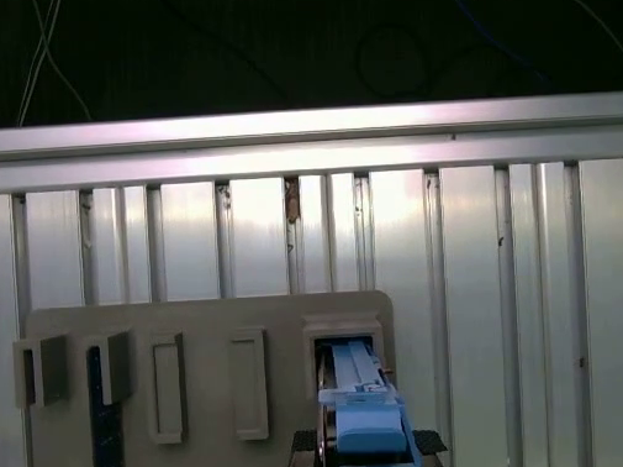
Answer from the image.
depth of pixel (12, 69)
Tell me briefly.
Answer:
The camera is separated from pixel (12, 69) by 1.176 metres.
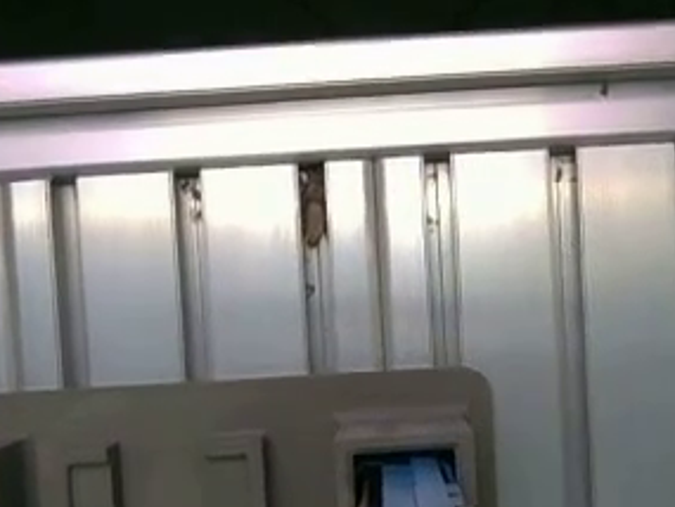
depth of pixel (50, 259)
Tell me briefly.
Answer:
The camera is separated from pixel (50, 259) by 0.306 metres.
